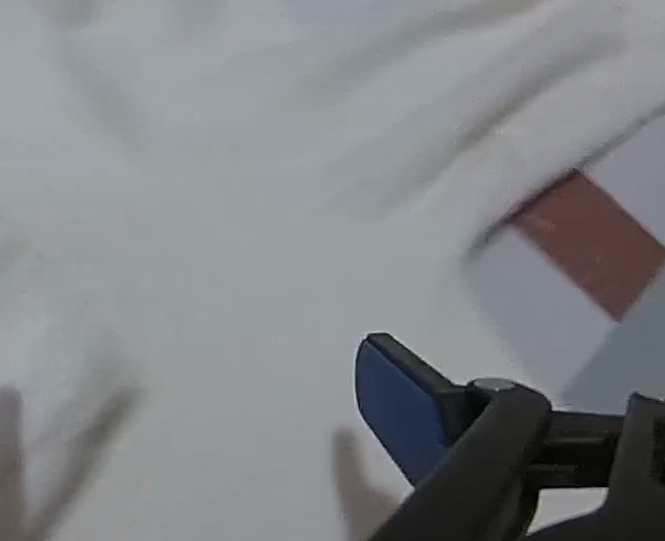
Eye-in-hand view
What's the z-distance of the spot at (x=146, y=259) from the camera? Roughly 23.2 centimetres from the viewpoint.
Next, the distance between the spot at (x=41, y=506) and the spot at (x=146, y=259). That's roughly 8.9 centimetres.
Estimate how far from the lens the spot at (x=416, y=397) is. Roughly 12.2 centimetres.
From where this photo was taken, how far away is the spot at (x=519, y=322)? It's roughly 27.7 centimetres from the lens.
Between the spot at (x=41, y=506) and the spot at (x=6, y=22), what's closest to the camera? The spot at (x=41, y=506) is in front.
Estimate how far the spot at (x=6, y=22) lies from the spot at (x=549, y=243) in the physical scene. I'd say 23.8 centimetres.
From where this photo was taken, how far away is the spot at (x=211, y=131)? I'd say 29.0 centimetres.
